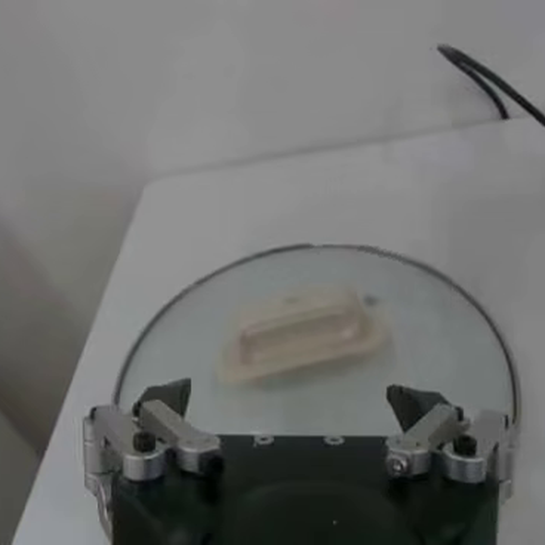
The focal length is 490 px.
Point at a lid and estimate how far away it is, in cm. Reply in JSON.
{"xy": [445, 354], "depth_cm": 34.0}
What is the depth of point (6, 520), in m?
0.70
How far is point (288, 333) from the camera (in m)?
0.32
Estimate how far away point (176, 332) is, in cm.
40.1
